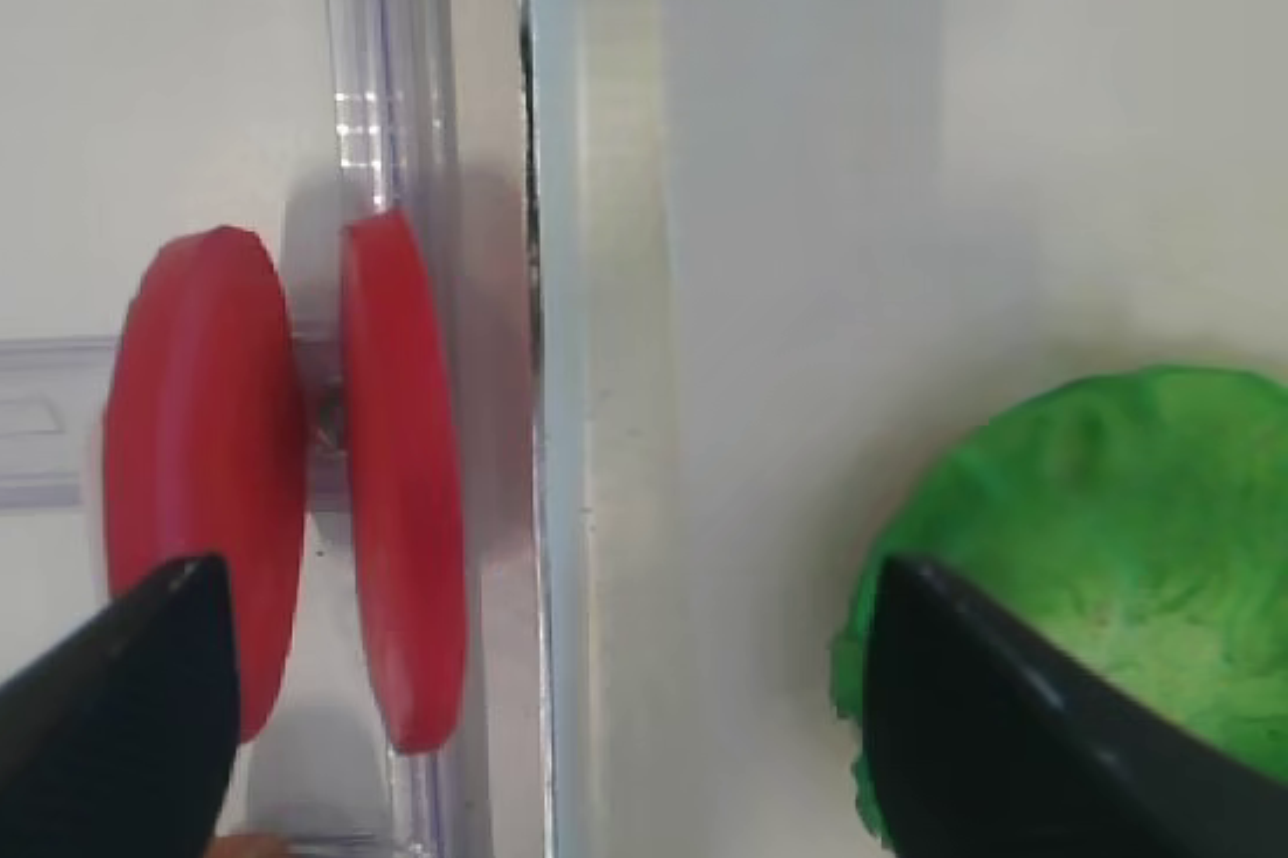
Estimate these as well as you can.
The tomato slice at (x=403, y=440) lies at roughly 14.7 centimeters from the camera.
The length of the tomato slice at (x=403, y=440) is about 7.7 centimeters.
